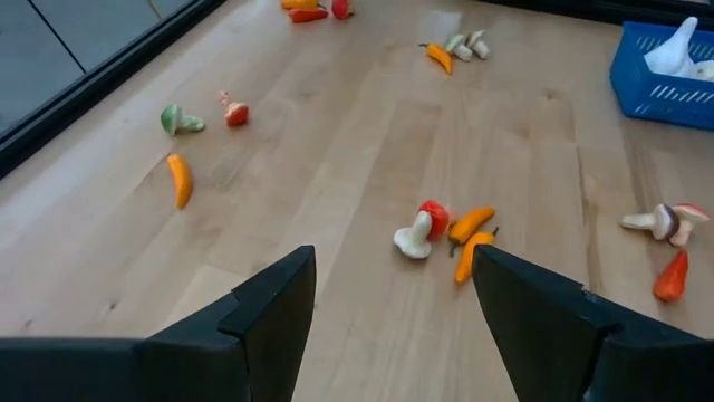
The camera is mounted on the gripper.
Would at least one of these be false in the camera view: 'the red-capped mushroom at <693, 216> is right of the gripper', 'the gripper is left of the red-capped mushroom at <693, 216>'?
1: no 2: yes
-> 1: no
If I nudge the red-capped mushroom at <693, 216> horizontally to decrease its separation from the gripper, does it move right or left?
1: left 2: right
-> 1: left
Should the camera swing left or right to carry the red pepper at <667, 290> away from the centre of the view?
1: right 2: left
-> 2: left
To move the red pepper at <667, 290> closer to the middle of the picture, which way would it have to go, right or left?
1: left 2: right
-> 1: left
